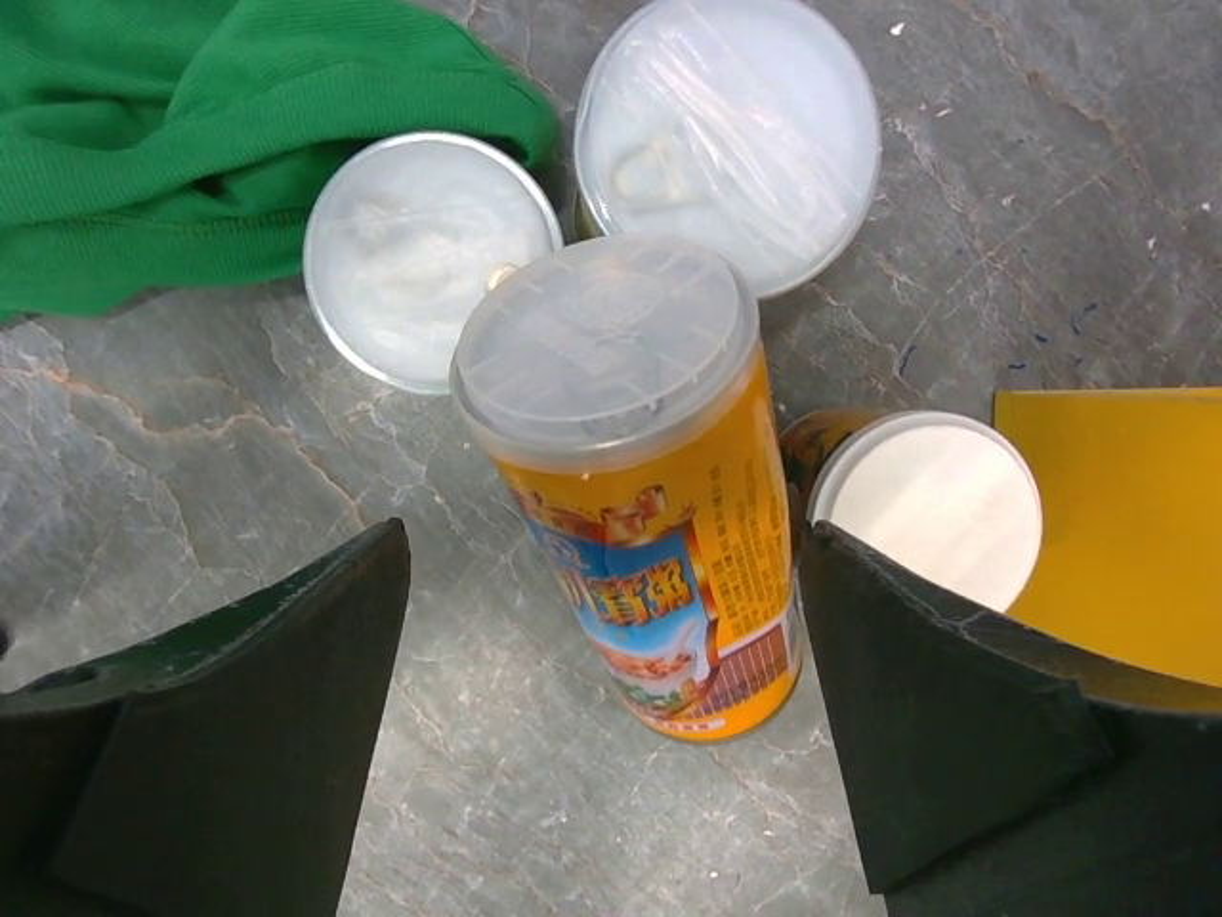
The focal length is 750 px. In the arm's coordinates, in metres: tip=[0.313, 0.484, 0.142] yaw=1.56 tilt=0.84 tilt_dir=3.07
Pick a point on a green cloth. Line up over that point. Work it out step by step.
Green cloth: at (176, 132)
Where the gripper would land: (600, 541)
Error right in the image ≈ -0.117 m
Error up in the image ≈ 0.108 m
Image right, in the arm's axes = (cos(yaw), sin(yaw)) = (cos(1.56), sin(1.56)) = (0.011, 1.000)
Image up, in the arm's axes = (-sin(yaw), cos(yaw)) = (-1.000, 0.011)
Move = error right × image right + error up × image up = -0.117 × (0.011, 1.000) + 0.108 × (-1.000, 0.011) = (-0.109, -0.116) m
Goal = tip + move = (0.313, 0.484) + (-0.109, -0.116) = (0.204, 0.368) m
Length of the move = √((-0.109)² + (-0.116)²) = 0.159 m
Lined up to begin with (within 0.02 m)? 0.159 ≥ 0.02, so no
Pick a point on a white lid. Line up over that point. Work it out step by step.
White lid: at (426, 218)
Where the gripper would land: (600, 541)
Error right in the image ≈ -0.042 m
Error up in the image ≈ 0.078 m
Image right, in the arm's axes = (cos(yaw), sin(yaw)) = (cos(1.56), sin(1.56)) = (0.011, 1.000)
Image up, in the arm's axes = (-sin(yaw), cos(yaw)) = (-1.000, 0.011)
Move = error right × image right + error up × image up = -0.042 × (0.011, 1.000) + 0.078 × (-1.000, 0.011) = (-0.078, -0.041) m
Goal = tip + move = (0.313, 0.484) + (-0.078, -0.041) = (0.235, 0.443) m
Length of the move = √((-0.078)² + (-0.041)²) = 0.088 m
Lined up to begin with (within 0.02 m)? 0.088 ≥ 0.02, so no
